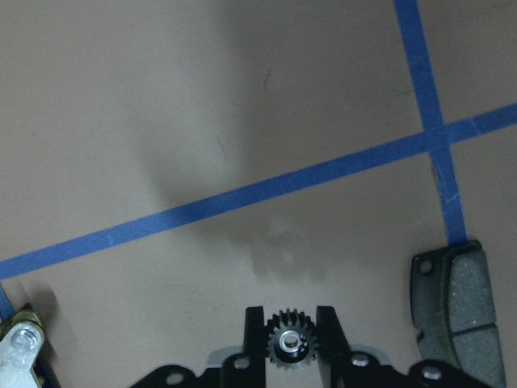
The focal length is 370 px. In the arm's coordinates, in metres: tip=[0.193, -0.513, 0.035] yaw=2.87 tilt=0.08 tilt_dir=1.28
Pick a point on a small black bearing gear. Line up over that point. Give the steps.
Small black bearing gear: pixel (289, 346)
Where the gripper would land: (289, 329)
Error right in the picture ~ 0.000 m
Error up in the picture ~ -0.003 m
Picture right, in the arm's axes = (cos(yaw), sin(yaw)) = (cos(2.87), sin(2.87)) = (-0.963, 0.268)
Picture up, in the arm's axes = (-sin(yaw), cos(yaw)) = (-0.268, -0.963)
Move = error right * picture right + error up * picture up = 0.000 * (-0.963, 0.268) + (-0.003) * (-0.268, -0.963) = (0.001, 0.003) m
New position = tip + move = (0.193, -0.513) + (0.001, 0.003) = (0.194, -0.510) m
Distance to move = sqrt(0.001**2 + 0.003**2) = 0.003 m
Already lined up (within 0.02 m)? 0.003 < 0.02, so yes
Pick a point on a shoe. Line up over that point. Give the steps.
Shoe: pixel (21, 349)
Where the gripper would land: (289, 329)
Error right in the picture ~ -0.130 m
Error up in the picture ~ -0.018 m
Picture right, in the arm's axes = (cos(yaw), sin(yaw)) = (cos(2.87), sin(2.87)) = (-0.963, 0.268)
Picture up, in the arm's axes = (-sin(yaw), cos(yaw)) = (-0.268, -0.963)
Move = error right * picture right + error up * picture up = -0.130 * (-0.963, 0.268) + (-0.018) * (-0.268, -0.963) = (0.130, -0.018) m
New position = tip + move = (0.193, -0.513) + (0.130, -0.018) = (0.323, -0.531) m
Distance to move = sqrt(0.130**2 + (-0.018)**2) = 0.131 m
Already lined up (within 0.02 m)? 0.131 >= 0.02, so no
